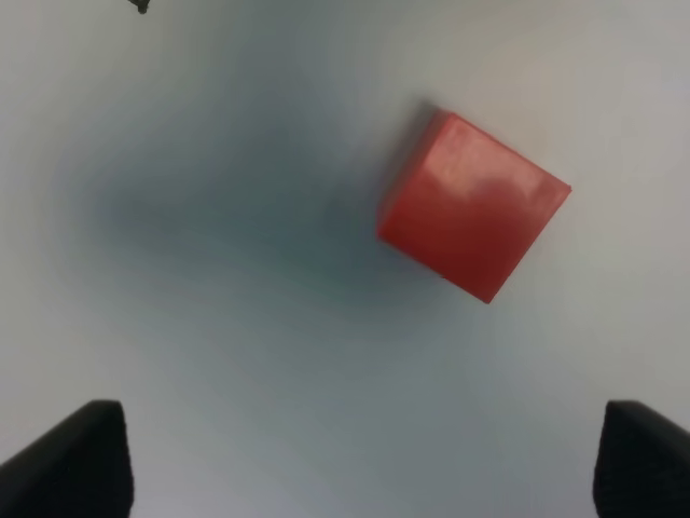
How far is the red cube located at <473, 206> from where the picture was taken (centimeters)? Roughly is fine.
18 cm

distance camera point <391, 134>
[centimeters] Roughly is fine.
21 cm

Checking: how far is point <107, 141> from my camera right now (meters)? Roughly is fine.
0.21 m

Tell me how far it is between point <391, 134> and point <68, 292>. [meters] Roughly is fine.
0.12 m

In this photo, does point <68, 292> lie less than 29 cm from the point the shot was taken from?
Yes

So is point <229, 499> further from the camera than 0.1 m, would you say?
Yes

